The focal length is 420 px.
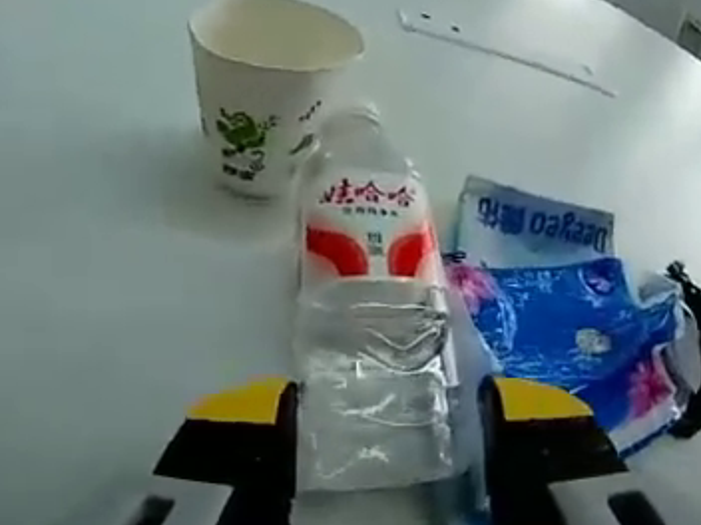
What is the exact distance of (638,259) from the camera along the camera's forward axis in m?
0.254

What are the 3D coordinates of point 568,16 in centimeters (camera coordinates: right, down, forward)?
(36.9, -41.1, 55.5)

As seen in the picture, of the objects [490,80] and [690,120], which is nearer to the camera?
[490,80]

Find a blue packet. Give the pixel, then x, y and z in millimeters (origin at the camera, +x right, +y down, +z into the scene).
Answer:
(568,313), at (100, 27, 176)

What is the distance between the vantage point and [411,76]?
29.9cm

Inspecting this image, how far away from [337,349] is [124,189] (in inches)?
5.35

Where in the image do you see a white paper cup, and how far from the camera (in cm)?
(269, 88), 14.2 cm

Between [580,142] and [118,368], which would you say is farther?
[580,142]

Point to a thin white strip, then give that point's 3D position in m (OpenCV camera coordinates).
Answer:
[508, 50], at (0.167, -0.222, 0.381)

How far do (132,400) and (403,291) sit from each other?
11.2 cm

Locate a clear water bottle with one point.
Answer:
(371, 303)

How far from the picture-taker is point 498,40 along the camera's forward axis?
15.32 inches

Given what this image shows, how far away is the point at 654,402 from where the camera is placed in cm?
16.3

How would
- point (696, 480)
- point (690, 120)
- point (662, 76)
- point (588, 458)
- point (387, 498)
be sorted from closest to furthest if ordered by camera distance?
point (588, 458) < point (387, 498) < point (696, 480) < point (690, 120) < point (662, 76)

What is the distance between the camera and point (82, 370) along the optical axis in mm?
140

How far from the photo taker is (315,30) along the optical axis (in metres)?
0.168

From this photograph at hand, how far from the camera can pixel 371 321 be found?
13.2 cm

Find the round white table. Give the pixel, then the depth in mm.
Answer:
(40,243), 160 mm

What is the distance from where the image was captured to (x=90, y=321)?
151 mm

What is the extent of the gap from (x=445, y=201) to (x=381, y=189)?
9.3cm

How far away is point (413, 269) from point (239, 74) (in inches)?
3.61

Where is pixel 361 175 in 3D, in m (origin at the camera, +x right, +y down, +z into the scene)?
(0.004, -0.032, 0.155)
